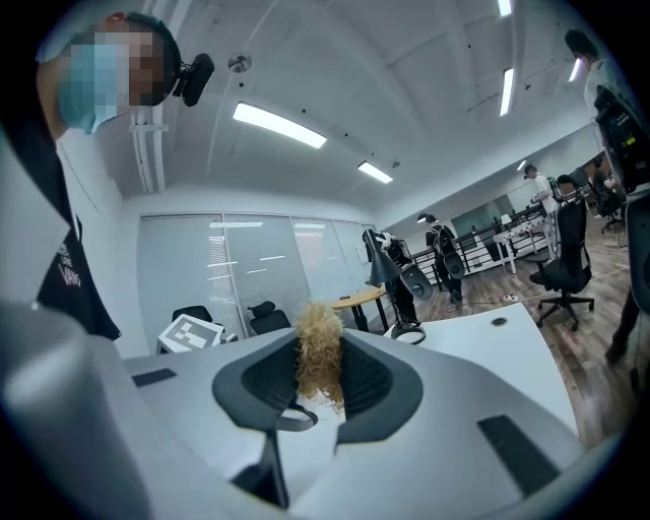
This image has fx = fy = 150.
Q: Estimate the true distance between pixel 304,264 and pixel 229,171.
A) 2.2 m
B) 4.2 m
A: A
Q: Camera distance of pixel 216,173?
A) 3.0 m
B) 2.1 m
A: B
Q: What distance is pixel 258,269 from the camera at?
A) 4.3 m
B) 2.1 m
A: B
Q: distance from camera to pixel 369,306?
A) 3.0 m
B) 14.1 m
C) 6.5 m
A: A
Q: Who is nearer to the camera, pixel 304,264 or pixel 355,182?
A) pixel 355,182
B) pixel 304,264
A: B
Q: How far is it from pixel 258,269 over to pixel 355,182?
A) 16.4 m
B) 3.6 m
C) 7.7 m
A: B
